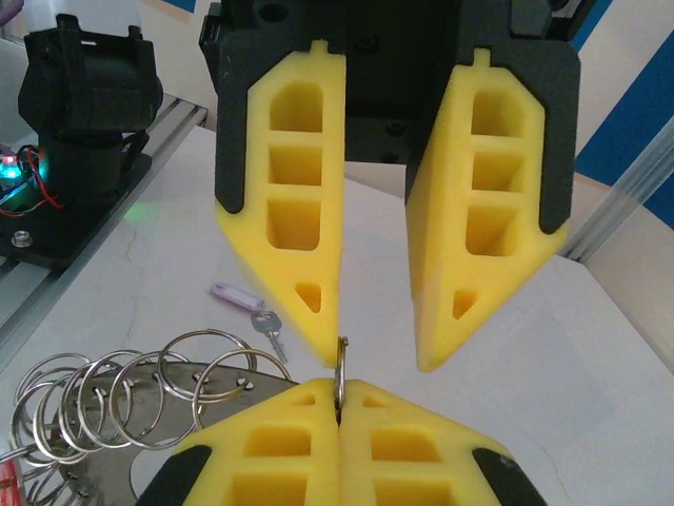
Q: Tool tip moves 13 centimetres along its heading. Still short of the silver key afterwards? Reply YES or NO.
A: YES
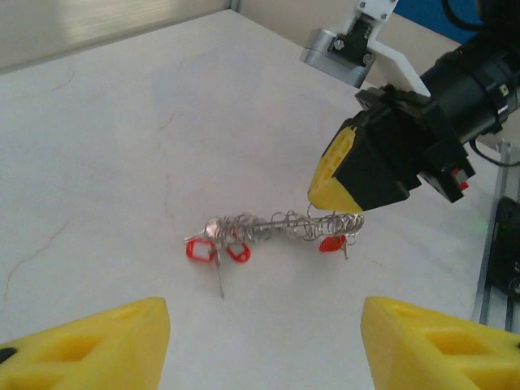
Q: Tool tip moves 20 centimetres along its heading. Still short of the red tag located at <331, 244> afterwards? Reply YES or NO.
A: YES
